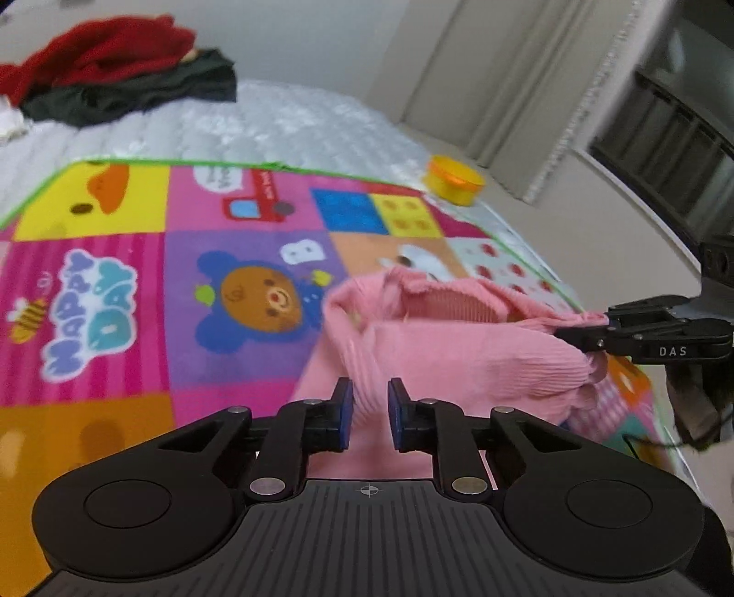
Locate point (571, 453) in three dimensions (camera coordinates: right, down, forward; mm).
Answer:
(47, 35, 64)

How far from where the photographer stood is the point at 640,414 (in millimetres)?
418

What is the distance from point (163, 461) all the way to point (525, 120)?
1.708 m

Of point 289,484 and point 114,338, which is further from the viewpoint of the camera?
point 114,338

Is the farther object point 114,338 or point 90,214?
point 90,214

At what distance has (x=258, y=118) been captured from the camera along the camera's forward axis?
0.655m

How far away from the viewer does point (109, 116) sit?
432 mm

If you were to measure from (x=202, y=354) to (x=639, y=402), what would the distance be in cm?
64.4

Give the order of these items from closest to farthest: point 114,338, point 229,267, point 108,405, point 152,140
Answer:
point 108,405
point 114,338
point 229,267
point 152,140

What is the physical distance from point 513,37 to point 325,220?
154.3 cm

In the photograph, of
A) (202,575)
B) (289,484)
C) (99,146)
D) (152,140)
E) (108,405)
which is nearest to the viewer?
(202,575)

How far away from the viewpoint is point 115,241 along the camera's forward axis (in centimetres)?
28.3

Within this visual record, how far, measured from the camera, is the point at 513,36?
1.146 metres

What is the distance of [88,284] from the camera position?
0.241m

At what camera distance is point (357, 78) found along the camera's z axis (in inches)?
44.79

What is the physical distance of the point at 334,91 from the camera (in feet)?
3.745

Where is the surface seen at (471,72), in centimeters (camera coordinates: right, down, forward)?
(47.6, -106.5, 127.2)

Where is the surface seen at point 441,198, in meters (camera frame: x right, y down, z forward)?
(0.147, -0.210, 0.656)

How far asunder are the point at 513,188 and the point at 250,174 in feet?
4.426

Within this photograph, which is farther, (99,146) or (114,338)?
(99,146)

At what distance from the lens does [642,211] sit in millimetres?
1037

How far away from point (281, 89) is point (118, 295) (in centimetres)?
92.0

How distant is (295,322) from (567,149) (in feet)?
4.966
